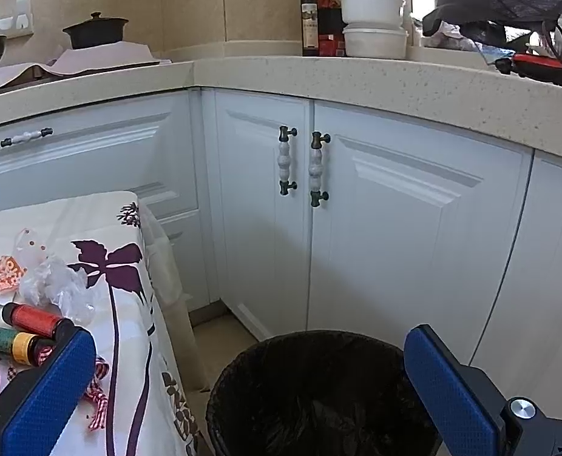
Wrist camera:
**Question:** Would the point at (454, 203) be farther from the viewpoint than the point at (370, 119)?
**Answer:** Nope.

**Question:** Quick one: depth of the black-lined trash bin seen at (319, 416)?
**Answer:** 50.4 cm.

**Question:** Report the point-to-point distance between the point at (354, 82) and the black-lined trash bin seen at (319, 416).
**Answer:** 46.7 cm.

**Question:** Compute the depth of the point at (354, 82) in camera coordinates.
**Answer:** 44.2 cm.

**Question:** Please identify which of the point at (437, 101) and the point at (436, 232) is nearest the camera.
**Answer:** The point at (437, 101).

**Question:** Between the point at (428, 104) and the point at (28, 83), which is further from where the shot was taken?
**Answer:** The point at (28, 83).

